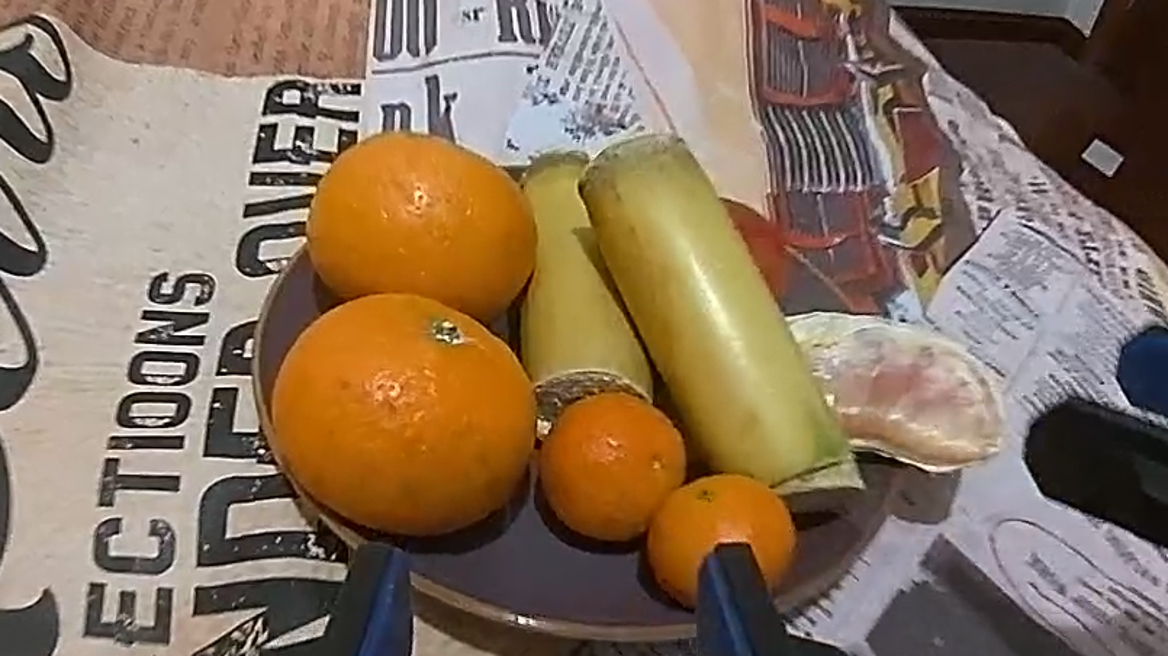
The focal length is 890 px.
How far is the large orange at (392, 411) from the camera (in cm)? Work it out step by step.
Real size ≈ 6.2 cm
Endpoints: (274, 382), (531, 446)
Apparent size = sqrt((531 - 274)^2 + (446 - 382)^2) = 265 px
Distance from the camera = focal length * real size / apparent size = 890 * 6.2 / 265 = 20.8 cm
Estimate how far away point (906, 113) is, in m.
0.405
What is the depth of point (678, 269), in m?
0.235
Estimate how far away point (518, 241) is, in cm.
25.1
